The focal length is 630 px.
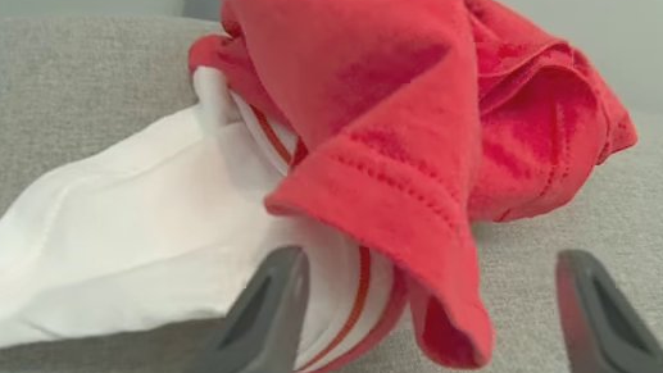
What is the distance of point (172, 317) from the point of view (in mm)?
158

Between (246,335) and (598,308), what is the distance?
5.0 centimetres

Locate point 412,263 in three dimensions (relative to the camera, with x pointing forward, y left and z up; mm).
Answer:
(113, -15, -14)

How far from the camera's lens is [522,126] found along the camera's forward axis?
203 millimetres

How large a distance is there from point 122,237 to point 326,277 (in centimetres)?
6.2

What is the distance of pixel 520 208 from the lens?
20.9cm

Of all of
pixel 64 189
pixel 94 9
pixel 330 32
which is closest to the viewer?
pixel 330 32

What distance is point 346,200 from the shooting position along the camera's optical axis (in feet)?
0.389

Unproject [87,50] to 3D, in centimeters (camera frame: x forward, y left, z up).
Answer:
(26.6, 9.6, 5.4)

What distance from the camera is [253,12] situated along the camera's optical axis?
0.164 m

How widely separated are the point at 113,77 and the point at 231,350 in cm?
19.2

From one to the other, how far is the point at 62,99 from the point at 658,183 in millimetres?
288

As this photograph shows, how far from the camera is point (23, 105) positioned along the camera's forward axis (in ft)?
0.777

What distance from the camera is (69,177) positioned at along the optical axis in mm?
191

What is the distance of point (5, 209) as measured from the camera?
201mm

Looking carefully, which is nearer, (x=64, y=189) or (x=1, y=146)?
(x=64, y=189)

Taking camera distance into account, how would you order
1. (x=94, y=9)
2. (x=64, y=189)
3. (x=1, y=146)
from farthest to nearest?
(x=94, y=9), (x=1, y=146), (x=64, y=189)

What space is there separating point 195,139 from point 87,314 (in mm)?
70

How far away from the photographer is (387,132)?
0.122 metres

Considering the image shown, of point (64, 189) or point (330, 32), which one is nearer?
point (330, 32)

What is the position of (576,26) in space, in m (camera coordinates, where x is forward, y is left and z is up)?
(0.670, -0.270, 0.177)

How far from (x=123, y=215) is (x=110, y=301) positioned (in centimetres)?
3.0
